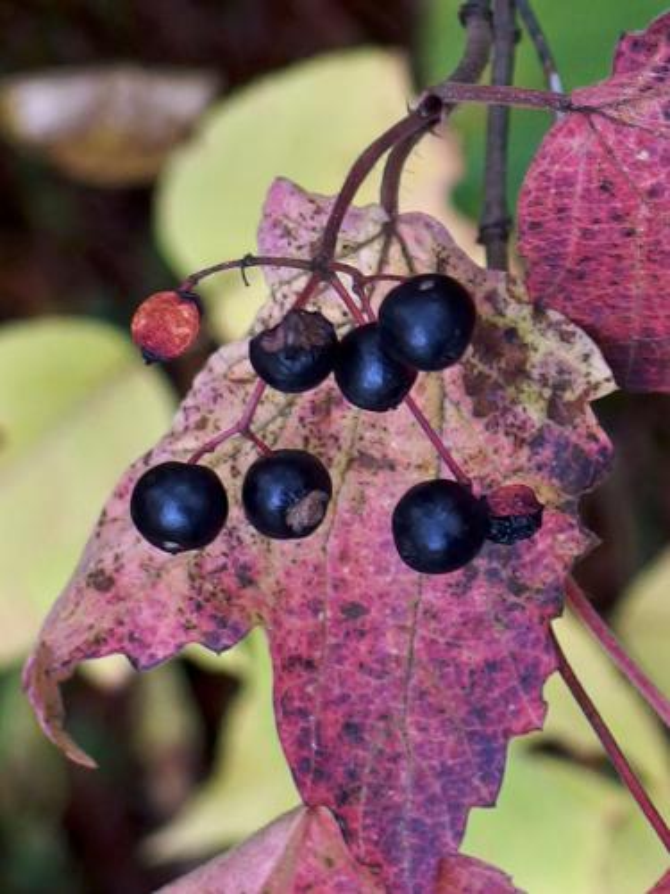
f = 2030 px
[request] How wide do my fingers need to spread to hold the pink leaf seen at [347, 589]? No need to be exact. Don't use digits.
[reply] Fifty-one millimetres
[request] Could you tell me the width of the cluster of black berry? No need to be exact. Don't use digits.
[reply] Thirty-two millimetres
[request] Taking depth into account, what's the distance between the pink leaf seen at [347, 589] and the cluster of black berry seen at [367, 385]? No need to be exact. Don't use digits.
[reply] Twenty-four millimetres
